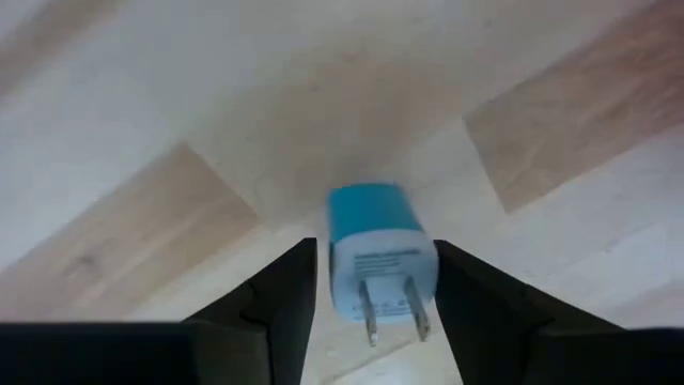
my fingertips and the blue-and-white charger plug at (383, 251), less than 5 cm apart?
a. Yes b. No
a

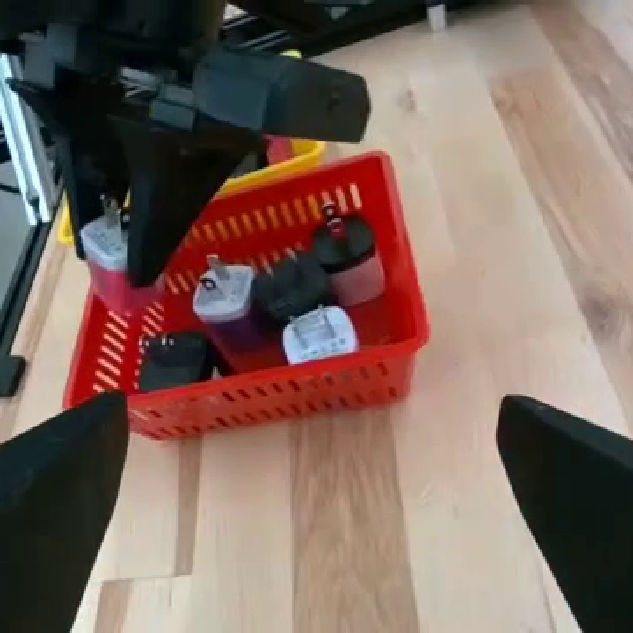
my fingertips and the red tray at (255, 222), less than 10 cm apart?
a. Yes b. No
b

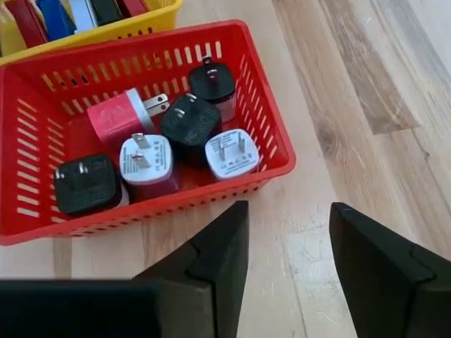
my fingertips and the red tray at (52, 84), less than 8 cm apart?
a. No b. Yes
a

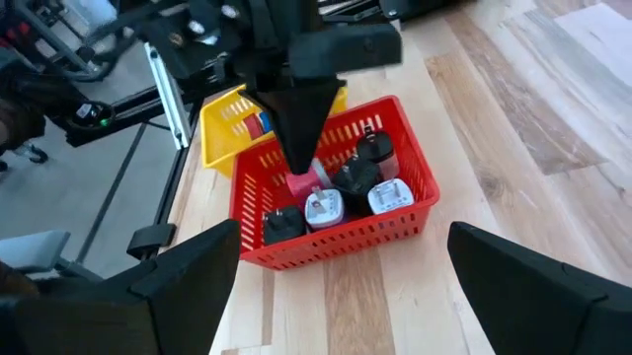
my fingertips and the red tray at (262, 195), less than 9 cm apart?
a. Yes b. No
b

